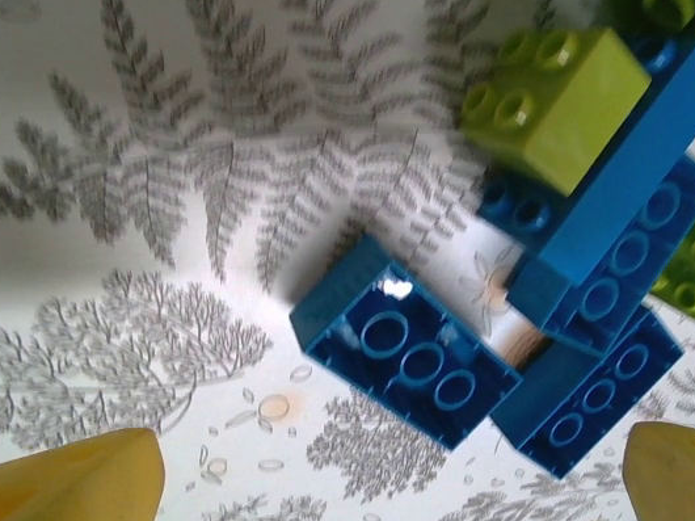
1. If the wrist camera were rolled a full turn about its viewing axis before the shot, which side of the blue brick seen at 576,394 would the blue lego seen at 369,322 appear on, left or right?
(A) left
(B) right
(A) left
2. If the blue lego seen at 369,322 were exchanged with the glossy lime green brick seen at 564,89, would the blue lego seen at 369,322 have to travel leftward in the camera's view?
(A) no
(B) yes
(A) no
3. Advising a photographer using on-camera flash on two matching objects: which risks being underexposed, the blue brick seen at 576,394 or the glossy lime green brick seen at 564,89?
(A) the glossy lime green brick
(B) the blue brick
(B) the blue brick
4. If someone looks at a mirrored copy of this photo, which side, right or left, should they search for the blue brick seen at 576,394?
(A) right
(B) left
(B) left
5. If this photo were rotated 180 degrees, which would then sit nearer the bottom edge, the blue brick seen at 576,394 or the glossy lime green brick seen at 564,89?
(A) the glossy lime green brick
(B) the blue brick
(A) the glossy lime green brick
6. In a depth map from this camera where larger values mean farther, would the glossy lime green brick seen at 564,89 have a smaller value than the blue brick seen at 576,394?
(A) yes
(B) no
(A) yes
